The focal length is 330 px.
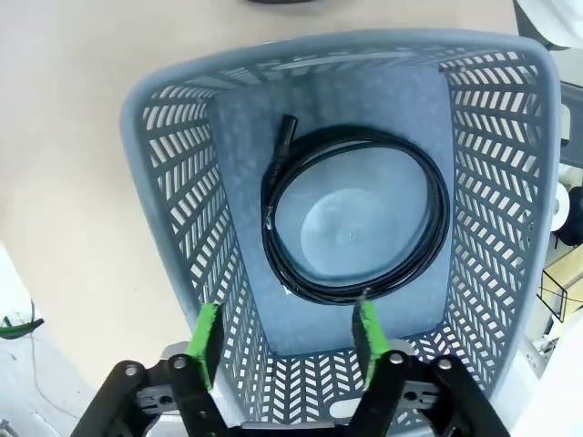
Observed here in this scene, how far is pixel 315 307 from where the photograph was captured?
12.83 inches

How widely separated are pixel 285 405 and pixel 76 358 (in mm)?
309

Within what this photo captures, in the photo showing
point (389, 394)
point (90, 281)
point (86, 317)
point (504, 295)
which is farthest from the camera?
point (86, 317)

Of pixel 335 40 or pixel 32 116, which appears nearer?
pixel 335 40

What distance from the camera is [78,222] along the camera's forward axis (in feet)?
0.939

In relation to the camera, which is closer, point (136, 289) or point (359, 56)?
point (359, 56)

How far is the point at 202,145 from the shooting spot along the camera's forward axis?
226 mm

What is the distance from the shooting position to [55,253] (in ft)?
0.986

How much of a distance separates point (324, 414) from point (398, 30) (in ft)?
0.994

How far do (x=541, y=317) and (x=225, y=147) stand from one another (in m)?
1.887

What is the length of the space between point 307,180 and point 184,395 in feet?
0.696

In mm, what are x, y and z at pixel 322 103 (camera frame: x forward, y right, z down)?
(245, 25, -96)

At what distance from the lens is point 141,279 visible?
31.4 centimetres

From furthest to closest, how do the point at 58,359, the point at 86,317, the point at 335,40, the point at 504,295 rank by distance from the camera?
the point at 58,359 → the point at 86,317 → the point at 504,295 → the point at 335,40

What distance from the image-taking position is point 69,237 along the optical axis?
292mm

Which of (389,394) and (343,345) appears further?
(343,345)

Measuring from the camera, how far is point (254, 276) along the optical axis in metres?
0.309

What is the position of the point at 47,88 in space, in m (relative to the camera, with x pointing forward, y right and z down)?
(0.229, -0.229, -0.128)

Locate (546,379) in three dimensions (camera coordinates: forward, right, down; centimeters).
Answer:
(51.7, 56.8, 34.3)

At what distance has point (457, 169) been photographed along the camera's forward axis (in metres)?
0.261

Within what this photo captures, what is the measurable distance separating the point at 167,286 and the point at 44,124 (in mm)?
208

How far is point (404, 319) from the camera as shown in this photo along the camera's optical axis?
0.338 metres

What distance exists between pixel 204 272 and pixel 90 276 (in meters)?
0.199
